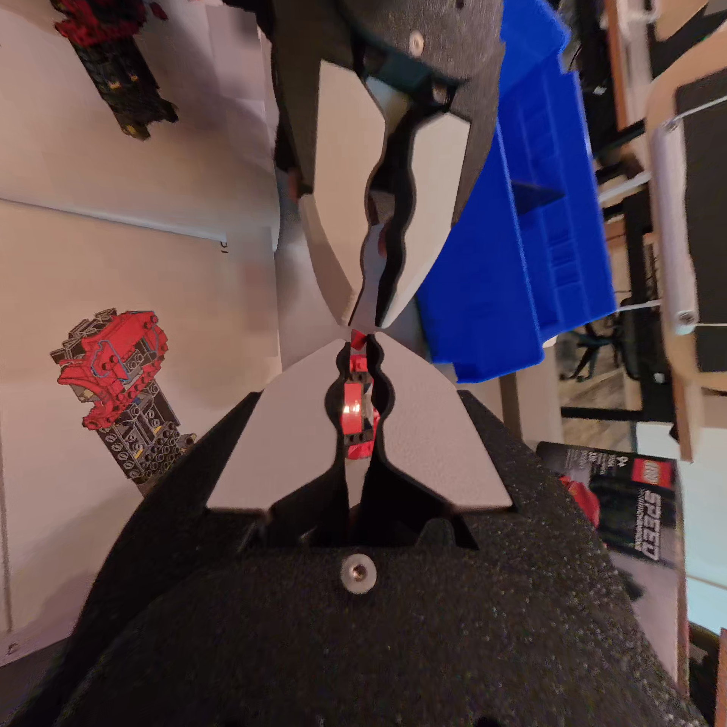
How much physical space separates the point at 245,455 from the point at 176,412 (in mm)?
109

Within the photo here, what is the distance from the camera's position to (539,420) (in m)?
0.45

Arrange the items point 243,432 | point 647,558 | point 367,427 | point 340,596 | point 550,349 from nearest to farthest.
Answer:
point 340,596, point 243,432, point 367,427, point 647,558, point 550,349

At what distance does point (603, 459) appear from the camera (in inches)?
14.95

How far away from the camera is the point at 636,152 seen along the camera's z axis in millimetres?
1255

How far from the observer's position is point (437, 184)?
131 mm

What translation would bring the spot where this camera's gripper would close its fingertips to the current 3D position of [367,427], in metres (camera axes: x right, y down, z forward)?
(0.004, 0.055, 0.069)

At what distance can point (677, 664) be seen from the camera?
0.25 m

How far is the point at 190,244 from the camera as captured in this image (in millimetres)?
167

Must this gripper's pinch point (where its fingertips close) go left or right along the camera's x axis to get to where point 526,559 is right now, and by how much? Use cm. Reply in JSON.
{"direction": "right", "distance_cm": 3.1}

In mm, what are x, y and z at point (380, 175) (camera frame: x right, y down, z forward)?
(9, -93, 151)

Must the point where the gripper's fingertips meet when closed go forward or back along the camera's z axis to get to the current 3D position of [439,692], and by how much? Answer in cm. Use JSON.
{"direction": "back", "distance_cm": 10.5}

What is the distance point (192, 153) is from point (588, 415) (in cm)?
204.4

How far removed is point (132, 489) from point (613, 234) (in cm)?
280.5

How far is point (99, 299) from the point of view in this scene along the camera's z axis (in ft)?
0.47

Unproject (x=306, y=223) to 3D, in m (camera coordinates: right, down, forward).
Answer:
(-0.022, -0.055, 0.120)

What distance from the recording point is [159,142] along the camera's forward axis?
157mm

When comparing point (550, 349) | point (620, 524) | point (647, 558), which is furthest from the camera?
point (550, 349)

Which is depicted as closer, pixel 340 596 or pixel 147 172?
pixel 340 596

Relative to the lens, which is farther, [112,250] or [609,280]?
[609,280]

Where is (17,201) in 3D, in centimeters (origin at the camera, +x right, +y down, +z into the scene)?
(-14.3, -6.7, 12.6)

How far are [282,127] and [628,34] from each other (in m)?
2.04

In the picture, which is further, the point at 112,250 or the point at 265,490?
the point at 112,250

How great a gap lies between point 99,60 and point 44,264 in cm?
10.0

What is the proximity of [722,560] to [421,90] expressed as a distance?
17.281 feet

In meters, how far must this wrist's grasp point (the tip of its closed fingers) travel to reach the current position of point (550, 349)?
0.46

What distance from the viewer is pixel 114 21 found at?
0.489ft
